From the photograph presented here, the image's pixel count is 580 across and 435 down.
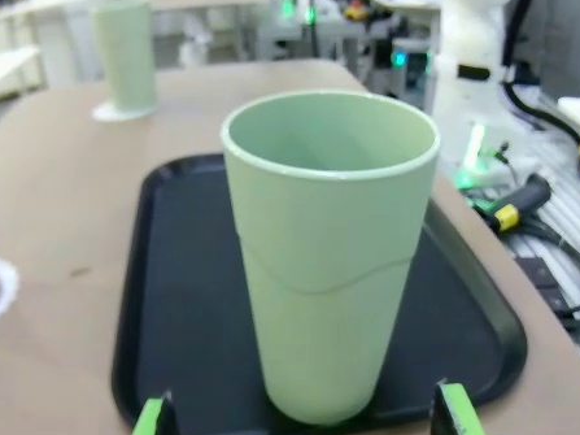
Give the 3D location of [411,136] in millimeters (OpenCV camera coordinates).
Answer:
(52, -35, 196)

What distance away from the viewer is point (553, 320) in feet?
0.999

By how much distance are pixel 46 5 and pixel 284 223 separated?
3.101 meters

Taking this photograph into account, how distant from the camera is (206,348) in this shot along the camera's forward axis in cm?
28.8

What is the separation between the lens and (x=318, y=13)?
1908 mm

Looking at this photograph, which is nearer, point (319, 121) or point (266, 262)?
point (266, 262)

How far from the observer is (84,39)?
10.471 ft

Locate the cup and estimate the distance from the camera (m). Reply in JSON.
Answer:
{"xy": [327, 269], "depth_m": 0.167}

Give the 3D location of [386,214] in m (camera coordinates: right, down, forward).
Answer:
(0.032, -0.001, 0.155)

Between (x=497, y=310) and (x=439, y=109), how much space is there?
0.538 metres

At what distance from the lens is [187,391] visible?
0.260 meters

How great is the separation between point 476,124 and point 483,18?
0.568 ft

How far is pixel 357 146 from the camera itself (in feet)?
0.722

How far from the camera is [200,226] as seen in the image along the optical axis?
0.402 meters

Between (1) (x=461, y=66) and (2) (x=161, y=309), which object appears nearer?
(2) (x=161, y=309)

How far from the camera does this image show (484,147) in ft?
2.428

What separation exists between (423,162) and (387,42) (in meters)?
2.136

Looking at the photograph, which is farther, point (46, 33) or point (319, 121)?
point (46, 33)
